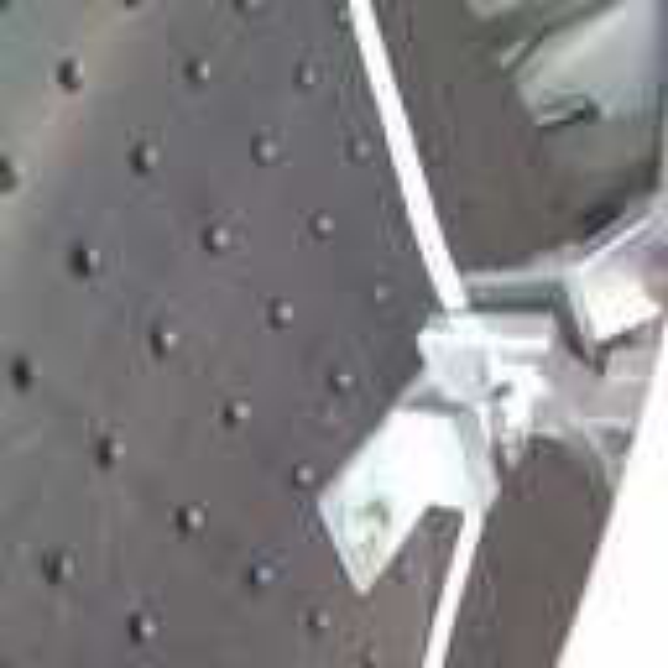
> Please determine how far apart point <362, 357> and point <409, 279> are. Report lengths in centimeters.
2.9 centimeters or so.
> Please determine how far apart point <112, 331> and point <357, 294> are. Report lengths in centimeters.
7.7 centimeters or so.
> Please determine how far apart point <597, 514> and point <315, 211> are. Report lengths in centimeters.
20.4 centimeters or so.
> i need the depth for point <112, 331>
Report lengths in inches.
It's 5.0 inches away.
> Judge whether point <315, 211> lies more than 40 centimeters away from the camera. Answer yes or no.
No.
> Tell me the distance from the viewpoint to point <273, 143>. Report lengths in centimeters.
Estimated at 15.6 centimeters.
